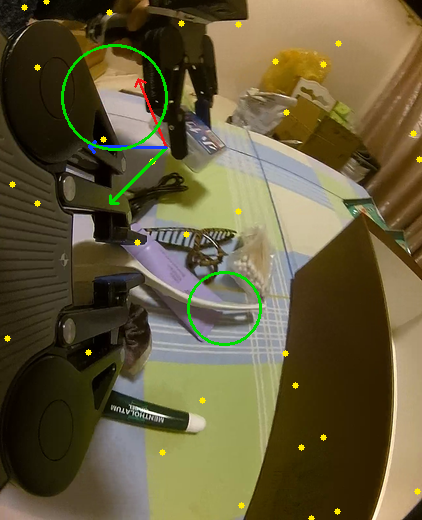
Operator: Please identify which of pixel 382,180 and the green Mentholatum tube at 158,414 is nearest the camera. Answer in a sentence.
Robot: Between pixel 382,180 and the green Mentholatum tube at 158,414, the one closer to the camera is the green Mentholatum tube at 158,414.
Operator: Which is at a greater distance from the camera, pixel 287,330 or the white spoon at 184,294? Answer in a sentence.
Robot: Comparing the white spoon at 184,294 and pixel 287,330, the more distant object is pixel 287,330.
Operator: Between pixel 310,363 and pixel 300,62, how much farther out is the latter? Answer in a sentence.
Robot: The camera's distance to pixel 300,62 is greater than its distance to pixel 310,363 by 844 mm.
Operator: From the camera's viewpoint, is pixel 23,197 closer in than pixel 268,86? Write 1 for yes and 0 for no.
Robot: 1
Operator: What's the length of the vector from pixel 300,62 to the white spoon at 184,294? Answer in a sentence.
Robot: The straight-line distance between pixel 300,62 and the white spoon at 184,294 is 1614 mm.
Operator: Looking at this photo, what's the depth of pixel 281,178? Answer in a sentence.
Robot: From the viewpoint of this photo, pixel 281,178 is 409 mm away.
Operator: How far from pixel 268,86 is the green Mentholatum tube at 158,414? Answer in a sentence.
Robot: The segment joining the green Mentholatum tube at 158,414 and pixel 268,86 has a length of 1695 mm.
